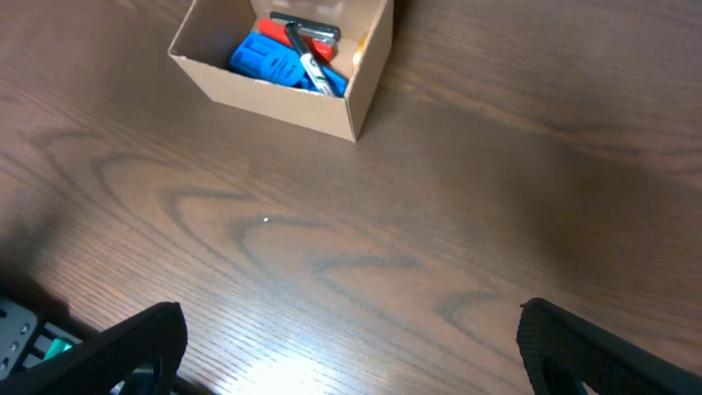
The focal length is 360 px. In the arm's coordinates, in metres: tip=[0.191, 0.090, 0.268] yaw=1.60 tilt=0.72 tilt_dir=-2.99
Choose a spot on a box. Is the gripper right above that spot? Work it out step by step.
Box: pixel (221, 20)
Going straight down, the gripper lands at: (376, 306)
Offset right in the image ~ -0.173 m
Offset up in the image ~ 0.313 m
Image right, in the arm's axes = (cos(yaw), sin(yaw)) = (cos(1.60), sin(1.60)) = (-0.029, 1.000)
Image up, in the arm's axes = (-sin(yaw), cos(yaw)) = (-1.000, -0.029)
Move = offset right * image right + offset up * image up = -0.173 * (-0.029, 1.000) + 0.313 * (-1.000, -0.029) = (-0.308, -0.182) m
Goal = tip + move = (0.191, 0.090) + (-0.308, -0.182) = (-0.117, -0.092) m
Length of the move = sqrt((-0.308)**2 + (-0.182)**2) = 0.358 m
Lined up (within 0.02 m)? 0.358 >= 0.02, so no
